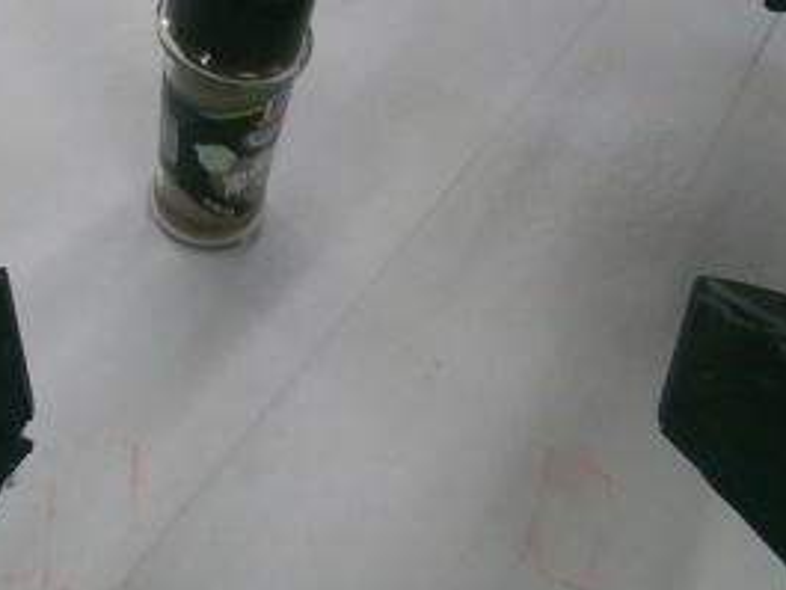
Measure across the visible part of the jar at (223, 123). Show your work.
Actual size: about 3.6 cm
Edge pixels: (160, 121), (282, 125)
Apparent size = sqrt((282 - 160)^2 + (125 - 121)^2) = 122 px
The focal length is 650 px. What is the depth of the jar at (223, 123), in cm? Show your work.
Distance = focal length * actual size / apparent size = 650 * 3.6 / 122 = 19.2 cm
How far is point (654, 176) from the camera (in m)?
0.314
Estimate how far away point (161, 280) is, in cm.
22.1
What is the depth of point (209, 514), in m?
0.187
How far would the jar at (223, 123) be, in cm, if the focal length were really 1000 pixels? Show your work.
Distance = focal length * actual size / apparent size = 1000 * 3.6 / 122 = 29.5 cm
